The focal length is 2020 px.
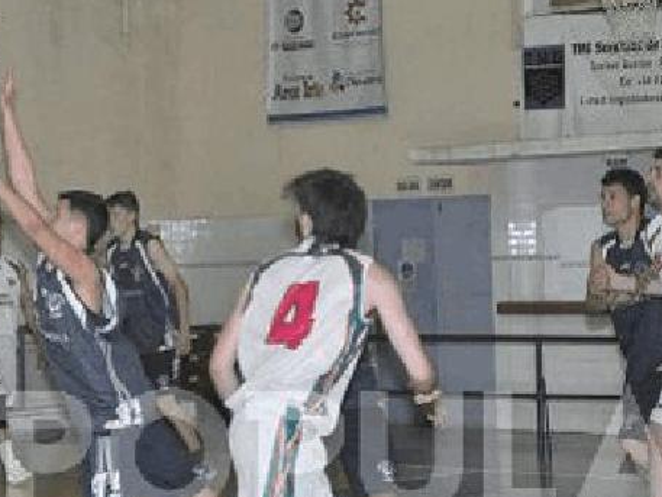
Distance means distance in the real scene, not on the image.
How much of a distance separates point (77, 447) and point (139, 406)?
10.1 m

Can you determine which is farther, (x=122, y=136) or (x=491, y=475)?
(x=122, y=136)

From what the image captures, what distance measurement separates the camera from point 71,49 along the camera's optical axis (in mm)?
22711

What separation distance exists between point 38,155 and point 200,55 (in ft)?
7.81

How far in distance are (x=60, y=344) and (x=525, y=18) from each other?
1142 cm

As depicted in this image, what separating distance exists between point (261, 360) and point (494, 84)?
42.1 feet

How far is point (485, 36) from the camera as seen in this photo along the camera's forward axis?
66.9 ft

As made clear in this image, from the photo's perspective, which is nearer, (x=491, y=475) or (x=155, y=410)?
(x=155, y=410)

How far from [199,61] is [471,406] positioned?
5481 mm

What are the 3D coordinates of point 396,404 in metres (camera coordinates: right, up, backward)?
(0.69, -1.65, -21.32)

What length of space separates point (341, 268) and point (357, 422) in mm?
3545

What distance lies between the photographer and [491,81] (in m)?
20.3

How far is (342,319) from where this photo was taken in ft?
25.6

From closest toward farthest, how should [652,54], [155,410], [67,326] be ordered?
[67,326]
[155,410]
[652,54]

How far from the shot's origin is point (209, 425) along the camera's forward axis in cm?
1985

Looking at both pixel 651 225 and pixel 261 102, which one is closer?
pixel 651 225

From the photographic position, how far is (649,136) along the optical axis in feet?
60.1

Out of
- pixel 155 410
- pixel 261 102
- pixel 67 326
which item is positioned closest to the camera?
pixel 67 326

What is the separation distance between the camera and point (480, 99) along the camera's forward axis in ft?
67.1

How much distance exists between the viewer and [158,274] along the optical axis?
1542 cm

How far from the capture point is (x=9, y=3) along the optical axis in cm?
2216

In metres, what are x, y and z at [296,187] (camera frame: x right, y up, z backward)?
(-0.14, 0.24, -8.08)

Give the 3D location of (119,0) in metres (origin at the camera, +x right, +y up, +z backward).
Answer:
(-2.42, 2.84, -23.08)
